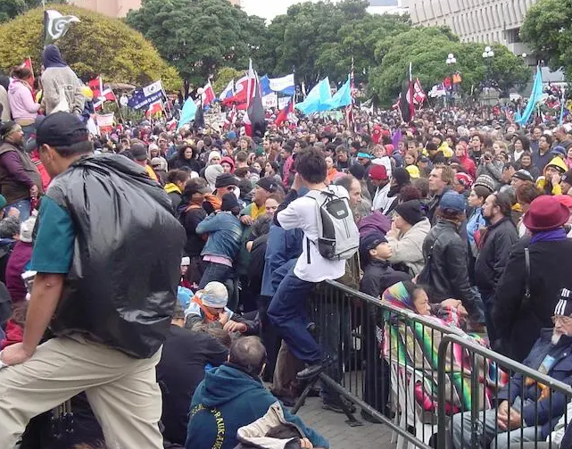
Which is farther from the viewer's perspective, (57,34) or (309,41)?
(309,41)

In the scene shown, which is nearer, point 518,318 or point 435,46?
point 518,318

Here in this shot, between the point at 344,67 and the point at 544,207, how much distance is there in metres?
68.4

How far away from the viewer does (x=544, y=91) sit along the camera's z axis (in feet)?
221

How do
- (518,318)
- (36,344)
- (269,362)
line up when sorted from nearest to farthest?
(36,344) < (518,318) < (269,362)

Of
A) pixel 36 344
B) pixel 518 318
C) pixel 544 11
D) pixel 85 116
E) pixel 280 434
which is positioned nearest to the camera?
pixel 36 344

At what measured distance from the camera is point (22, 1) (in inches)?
2118

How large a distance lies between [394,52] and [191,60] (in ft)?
53.1

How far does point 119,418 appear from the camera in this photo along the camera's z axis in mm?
3760

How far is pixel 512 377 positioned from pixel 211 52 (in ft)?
218

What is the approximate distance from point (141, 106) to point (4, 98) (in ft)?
62.8

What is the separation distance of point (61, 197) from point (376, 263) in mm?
4039

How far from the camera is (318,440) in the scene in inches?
179

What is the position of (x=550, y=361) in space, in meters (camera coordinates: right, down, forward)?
(1.51, 0.78, 5.01)

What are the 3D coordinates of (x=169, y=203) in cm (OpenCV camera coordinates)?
(-50, -9, 376)

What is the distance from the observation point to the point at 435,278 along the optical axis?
702 centimetres

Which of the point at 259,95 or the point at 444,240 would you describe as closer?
the point at 444,240

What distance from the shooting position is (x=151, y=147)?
54.6 feet

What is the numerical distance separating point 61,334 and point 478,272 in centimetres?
466

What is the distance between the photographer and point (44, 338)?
3714 mm

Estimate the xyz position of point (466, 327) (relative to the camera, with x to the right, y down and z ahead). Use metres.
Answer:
(1.41, 0.80, 6.84)

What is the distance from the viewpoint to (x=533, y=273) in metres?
5.92

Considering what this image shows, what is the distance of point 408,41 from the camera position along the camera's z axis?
67.8m
